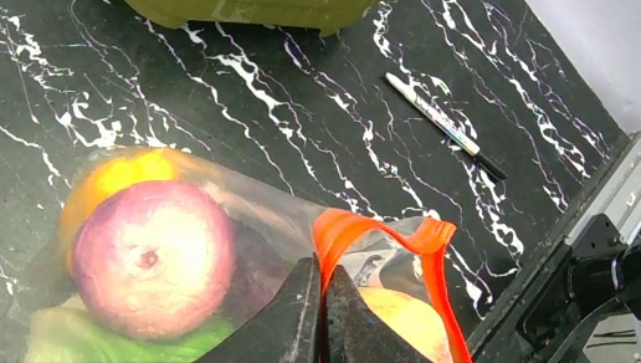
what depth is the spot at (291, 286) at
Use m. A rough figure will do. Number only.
0.12
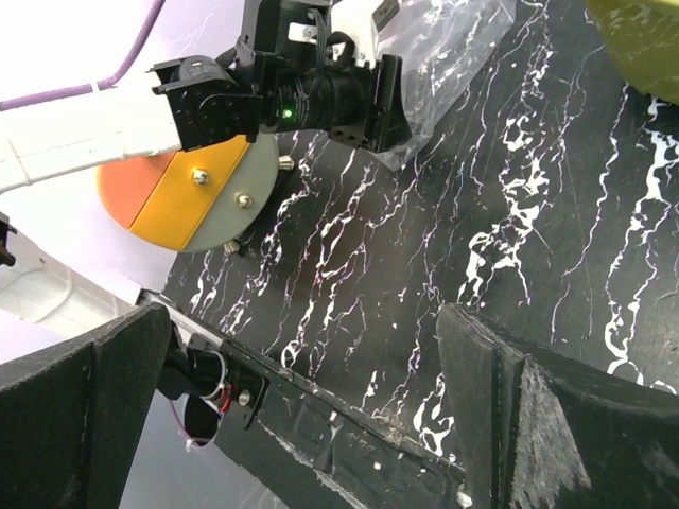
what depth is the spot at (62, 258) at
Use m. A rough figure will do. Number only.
0.76
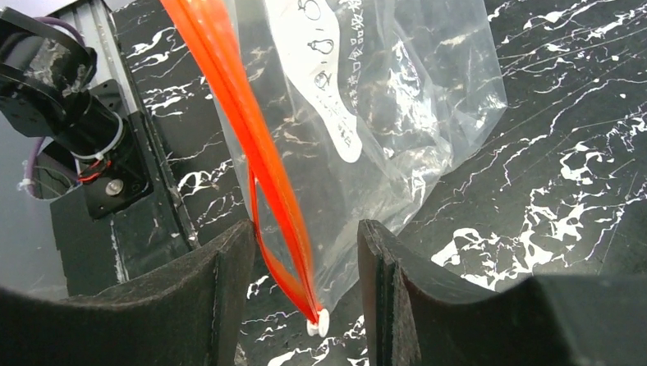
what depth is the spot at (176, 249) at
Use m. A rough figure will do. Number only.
0.34
